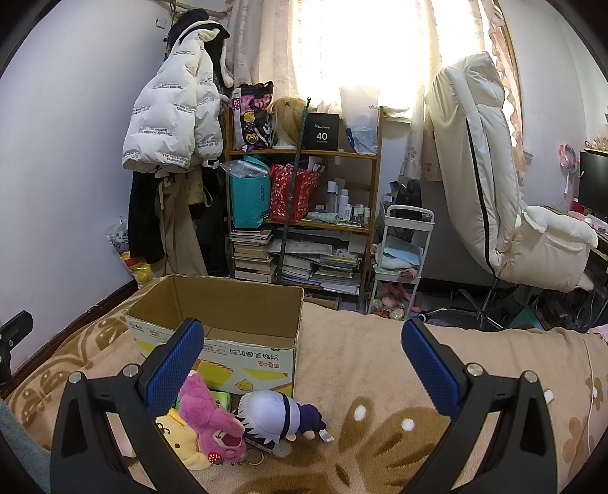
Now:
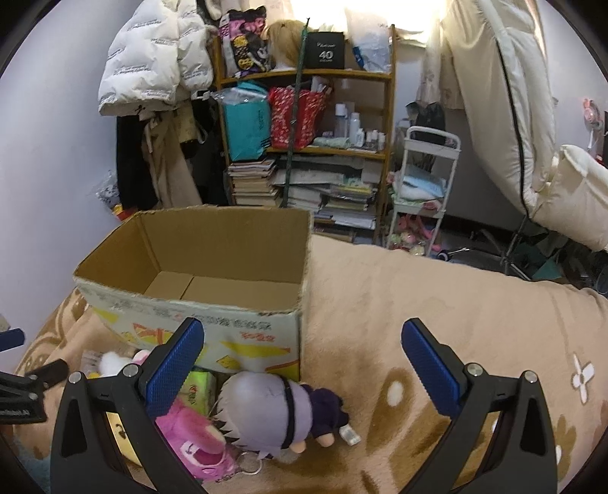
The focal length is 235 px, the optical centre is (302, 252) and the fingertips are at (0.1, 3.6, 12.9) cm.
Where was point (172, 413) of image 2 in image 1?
[209, 409]
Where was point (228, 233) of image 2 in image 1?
[244, 300]
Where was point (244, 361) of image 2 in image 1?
[256, 384]
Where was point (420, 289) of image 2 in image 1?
[385, 344]
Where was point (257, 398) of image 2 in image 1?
[267, 402]
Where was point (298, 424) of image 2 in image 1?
[291, 421]
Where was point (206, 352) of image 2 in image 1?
[229, 377]
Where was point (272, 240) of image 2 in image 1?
[276, 307]
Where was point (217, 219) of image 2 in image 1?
[236, 289]
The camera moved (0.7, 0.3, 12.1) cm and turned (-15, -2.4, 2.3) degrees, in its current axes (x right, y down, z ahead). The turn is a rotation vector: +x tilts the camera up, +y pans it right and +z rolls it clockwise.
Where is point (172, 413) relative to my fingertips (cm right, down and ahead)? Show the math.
In image 1: (209, 409)
Lens distortion: significant, but it mostly cancels in the depth
With the camera's turn undone = (209, 409) rotated by (15, 2.4, -2.3) degrees = (235, 333)
Shift in y = 333 - 413 = -80 px
Pixels from centre = 333 - 252 = 81 px
Depth = (focal length * move down - pixels from centre * move ahead) / shift = (235 * 0.3 - 81 * 12.1) / (-80) = (70.5 - 980.1) / (-80) = -909.6 / (-80) = 11.4 cm
Right of the camera ~ -9.0 cm
Down from the camera ~ 11.1 cm
Offset = (right, down, depth) - fingertips = (-9.0, 11.1, 11.4) - (0.1, 3.6, 12.9) = (-9.1, 7.5, -1.5) cm
Would closing now pinch that exact spot? no
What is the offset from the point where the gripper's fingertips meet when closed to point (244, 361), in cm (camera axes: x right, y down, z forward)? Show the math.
In image 1: (256, 384)
Lens distortion: too large to triangulate
Depth by eye ~ 18.5 cm
Right of the camera ~ -5.1 cm
Down from the camera ~ 9.6 cm
Offset = (right, down, depth) - fingertips = (-5.1, 9.6, 18.5) - (0.1, 3.6, 12.9) = (-5.2, 6.0, 5.6) cm
Would closing now pinch that exact spot? no
